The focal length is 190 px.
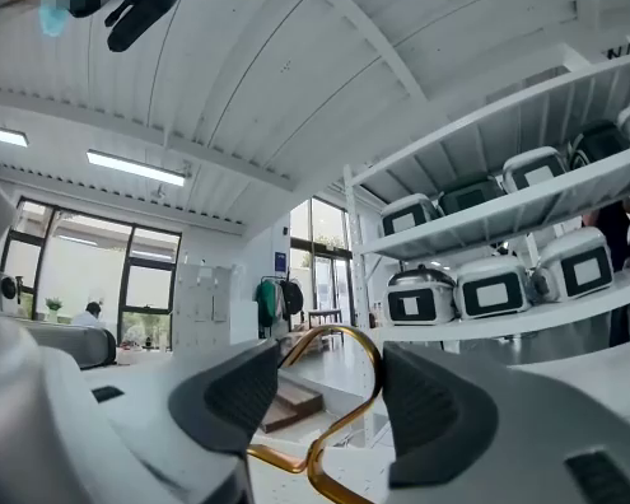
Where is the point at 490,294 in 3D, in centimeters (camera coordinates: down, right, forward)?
(16.3, 63.5, 53.2)

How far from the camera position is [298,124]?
5.230 ft

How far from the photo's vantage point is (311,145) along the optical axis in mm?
1845

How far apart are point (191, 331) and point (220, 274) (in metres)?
1.020

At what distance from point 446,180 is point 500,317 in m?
0.842

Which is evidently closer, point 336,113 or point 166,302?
point 336,113

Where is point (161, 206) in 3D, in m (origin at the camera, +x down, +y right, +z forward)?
(-0.726, -2.586, 2.758)

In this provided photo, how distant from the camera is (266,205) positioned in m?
2.900

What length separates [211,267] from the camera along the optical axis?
3058mm

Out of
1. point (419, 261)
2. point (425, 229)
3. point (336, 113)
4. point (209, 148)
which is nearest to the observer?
point (425, 229)

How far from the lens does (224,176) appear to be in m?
2.288

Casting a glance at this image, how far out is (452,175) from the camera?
90.9cm

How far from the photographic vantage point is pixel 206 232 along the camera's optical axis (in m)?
3.188

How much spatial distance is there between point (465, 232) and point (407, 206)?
29.5 centimetres

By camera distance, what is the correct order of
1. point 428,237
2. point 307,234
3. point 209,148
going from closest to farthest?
1. point 428,237
2. point 209,148
3. point 307,234

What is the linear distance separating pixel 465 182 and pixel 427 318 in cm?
60.4

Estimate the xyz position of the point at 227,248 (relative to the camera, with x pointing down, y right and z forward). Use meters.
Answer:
(-0.050, -1.552, 3.288)

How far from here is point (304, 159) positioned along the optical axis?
6.715ft

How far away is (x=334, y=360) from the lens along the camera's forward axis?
2.549m

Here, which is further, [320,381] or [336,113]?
[320,381]

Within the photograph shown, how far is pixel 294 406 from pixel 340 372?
0.827 m

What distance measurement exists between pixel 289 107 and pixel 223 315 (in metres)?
2.994

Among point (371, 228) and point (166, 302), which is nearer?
point (166, 302)
